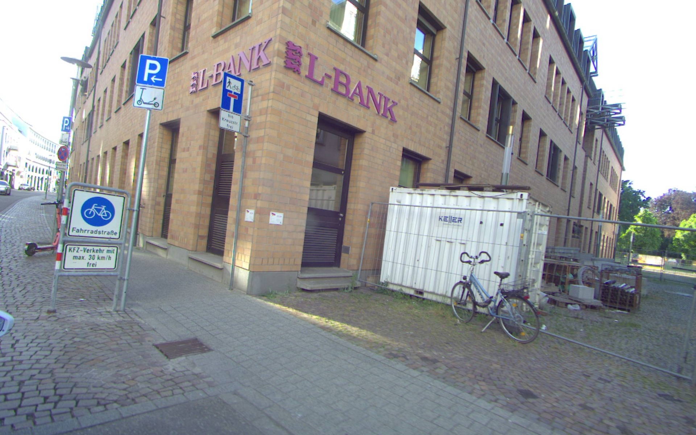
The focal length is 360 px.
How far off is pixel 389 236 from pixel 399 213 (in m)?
0.57

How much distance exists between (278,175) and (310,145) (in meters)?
0.96

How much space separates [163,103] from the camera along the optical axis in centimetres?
504

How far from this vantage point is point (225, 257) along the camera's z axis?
7170 millimetres

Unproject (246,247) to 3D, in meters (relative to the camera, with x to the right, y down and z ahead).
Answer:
(-1.92, 0.37, 6.67)

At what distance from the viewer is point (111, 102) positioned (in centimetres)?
1932

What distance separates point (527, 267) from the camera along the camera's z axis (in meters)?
6.46

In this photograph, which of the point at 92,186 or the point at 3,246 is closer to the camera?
the point at 3,246

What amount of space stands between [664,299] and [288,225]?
50.3 feet

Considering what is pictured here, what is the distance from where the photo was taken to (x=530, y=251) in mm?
6872

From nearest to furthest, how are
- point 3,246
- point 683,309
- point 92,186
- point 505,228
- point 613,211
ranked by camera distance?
point 505,228, point 3,246, point 683,309, point 92,186, point 613,211

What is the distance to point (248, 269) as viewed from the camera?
658 cm

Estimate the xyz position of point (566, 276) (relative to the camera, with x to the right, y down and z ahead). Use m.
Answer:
(6.94, 1.50, 11.44)

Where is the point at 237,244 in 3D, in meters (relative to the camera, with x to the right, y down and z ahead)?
(-2.11, 0.32, 6.74)

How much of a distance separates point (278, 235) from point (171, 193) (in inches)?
219

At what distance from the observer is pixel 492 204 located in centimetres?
695

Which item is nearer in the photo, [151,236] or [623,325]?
[623,325]

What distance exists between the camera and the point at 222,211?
26.6 ft

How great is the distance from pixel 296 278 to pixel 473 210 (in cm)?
367

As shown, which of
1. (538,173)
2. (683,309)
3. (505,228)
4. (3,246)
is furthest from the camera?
(538,173)

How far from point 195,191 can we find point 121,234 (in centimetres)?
362

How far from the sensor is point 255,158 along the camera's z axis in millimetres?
6625

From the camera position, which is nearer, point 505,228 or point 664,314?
point 505,228
